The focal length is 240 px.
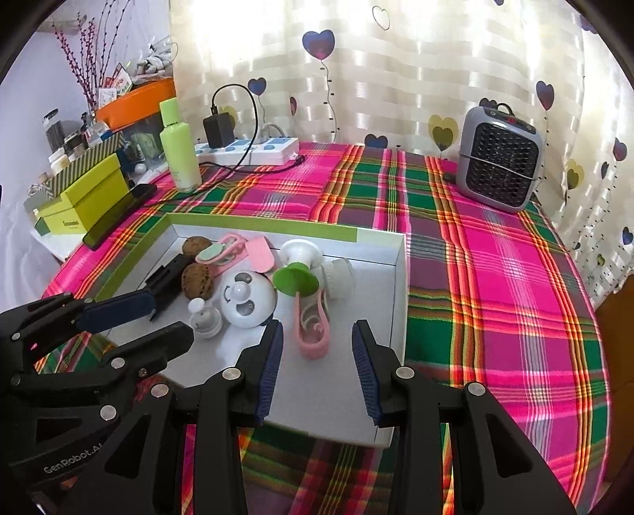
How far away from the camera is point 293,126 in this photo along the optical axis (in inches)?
17.99

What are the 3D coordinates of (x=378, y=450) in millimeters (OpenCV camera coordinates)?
(36, 105, 106)

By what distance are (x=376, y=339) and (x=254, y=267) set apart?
102 millimetres

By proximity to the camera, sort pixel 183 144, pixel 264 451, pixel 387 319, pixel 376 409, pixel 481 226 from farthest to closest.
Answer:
pixel 183 144 > pixel 481 226 > pixel 387 319 > pixel 264 451 > pixel 376 409

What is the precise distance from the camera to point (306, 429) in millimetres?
119

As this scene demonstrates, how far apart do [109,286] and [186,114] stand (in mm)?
498

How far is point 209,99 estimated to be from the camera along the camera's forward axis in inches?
17.83

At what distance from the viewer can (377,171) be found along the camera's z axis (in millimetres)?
338

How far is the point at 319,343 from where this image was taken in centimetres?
14.0

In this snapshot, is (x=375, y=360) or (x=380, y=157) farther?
(x=380, y=157)

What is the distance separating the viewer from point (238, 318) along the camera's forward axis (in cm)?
15.8

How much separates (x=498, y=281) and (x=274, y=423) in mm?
219

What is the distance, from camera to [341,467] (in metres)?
0.101

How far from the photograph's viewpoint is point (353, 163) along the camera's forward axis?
35.9cm

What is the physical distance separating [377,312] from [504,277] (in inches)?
5.54

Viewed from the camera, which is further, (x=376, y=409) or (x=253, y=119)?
(x=253, y=119)

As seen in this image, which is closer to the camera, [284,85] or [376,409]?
[376,409]

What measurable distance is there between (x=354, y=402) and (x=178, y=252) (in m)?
0.222

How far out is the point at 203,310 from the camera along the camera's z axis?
15.7 centimetres

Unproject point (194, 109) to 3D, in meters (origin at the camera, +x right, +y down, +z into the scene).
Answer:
(-0.298, -0.387, 0.457)

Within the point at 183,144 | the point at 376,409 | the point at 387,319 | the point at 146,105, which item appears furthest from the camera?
the point at 146,105

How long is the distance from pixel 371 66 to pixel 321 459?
1.711ft

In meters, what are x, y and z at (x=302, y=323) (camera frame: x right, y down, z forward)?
(-0.008, 0.037, 0.155)
